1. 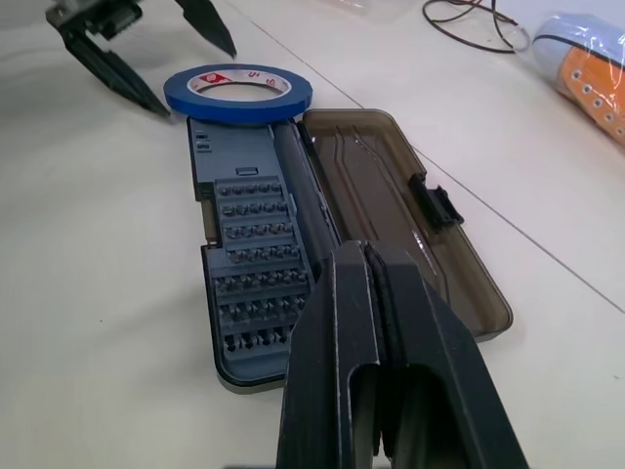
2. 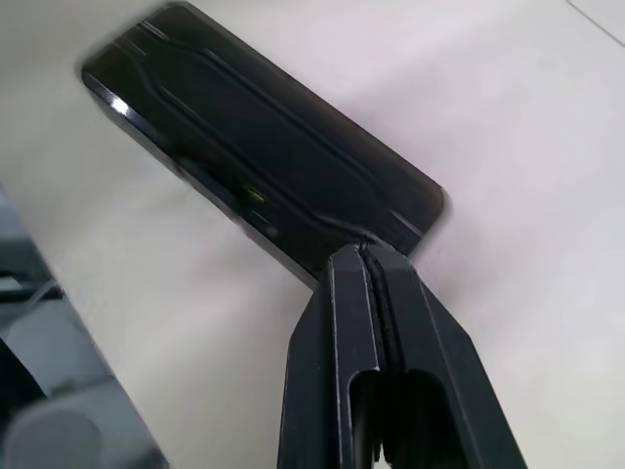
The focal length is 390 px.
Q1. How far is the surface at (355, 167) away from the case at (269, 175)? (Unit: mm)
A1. The distance separating the surface at (355, 167) and the case at (269, 175) is roughly 37 millimeters.

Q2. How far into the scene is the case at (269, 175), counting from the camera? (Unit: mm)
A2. From the lens, the case at (269, 175) is about 163 millimeters away.

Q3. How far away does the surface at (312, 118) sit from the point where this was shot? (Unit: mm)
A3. From the look of it, the surface at (312, 118) is 170 millimeters from the camera.

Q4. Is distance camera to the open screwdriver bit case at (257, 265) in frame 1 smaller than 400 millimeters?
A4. yes

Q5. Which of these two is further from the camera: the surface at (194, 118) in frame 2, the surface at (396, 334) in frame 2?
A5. Comparing how far the surface at (194, 118) in frame 2 and the surface at (396, 334) in frame 2 are from the camera, the farther is the surface at (194, 118) in frame 2.

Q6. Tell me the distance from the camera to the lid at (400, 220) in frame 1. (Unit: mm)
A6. Seen from the camera, the lid at (400, 220) in frame 1 lies at a depth of 262 millimeters.

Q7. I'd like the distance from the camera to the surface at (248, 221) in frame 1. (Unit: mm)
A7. The camera is separated from the surface at (248, 221) in frame 1 by 220 millimeters.

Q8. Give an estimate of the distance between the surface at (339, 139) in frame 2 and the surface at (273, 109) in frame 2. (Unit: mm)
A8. The distance of the surface at (339, 139) in frame 2 from the surface at (273, 109) in frame 2 is about 33 millimeters.

